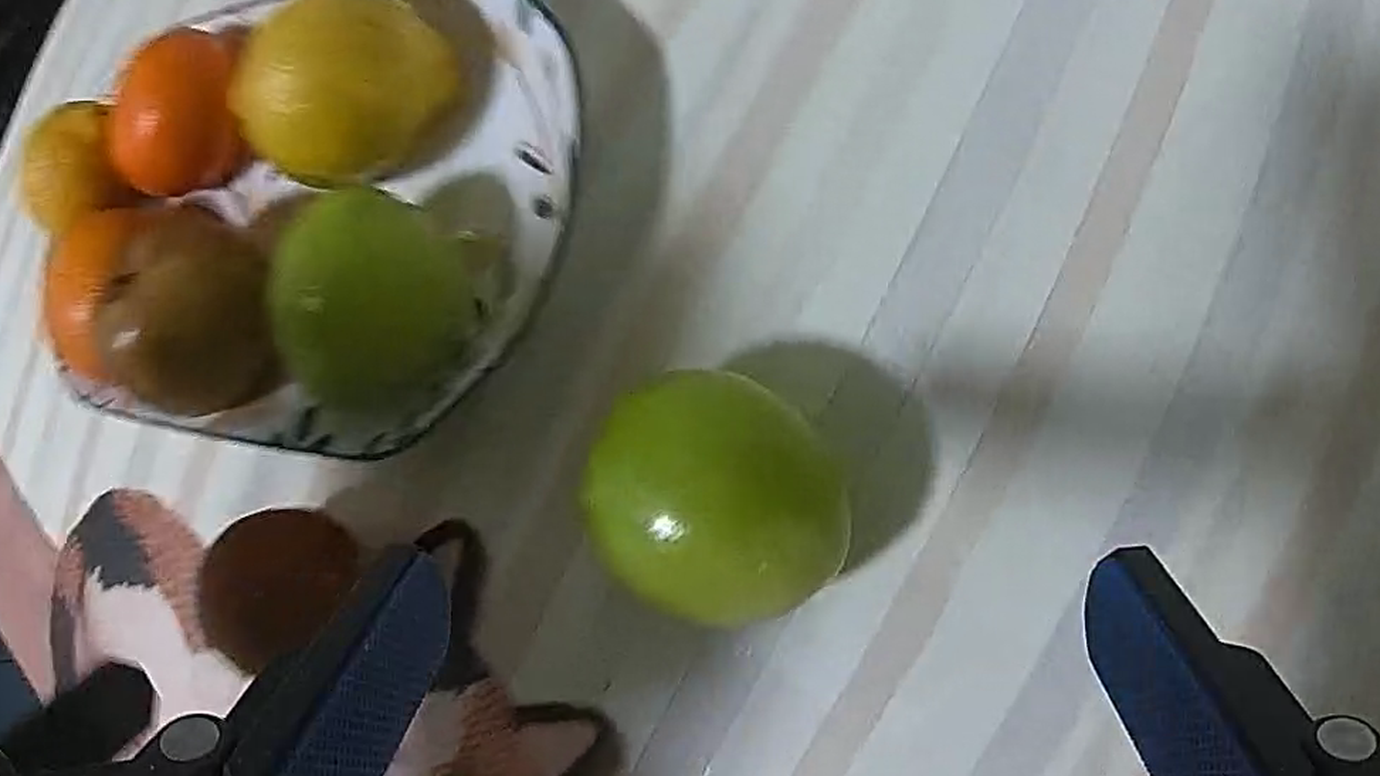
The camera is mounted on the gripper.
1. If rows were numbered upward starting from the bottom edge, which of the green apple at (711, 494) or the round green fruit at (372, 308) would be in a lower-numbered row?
The green apple.
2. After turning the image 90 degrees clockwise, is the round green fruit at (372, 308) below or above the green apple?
Above.
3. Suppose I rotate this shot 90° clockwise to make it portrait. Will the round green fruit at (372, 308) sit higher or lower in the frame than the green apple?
Higher.
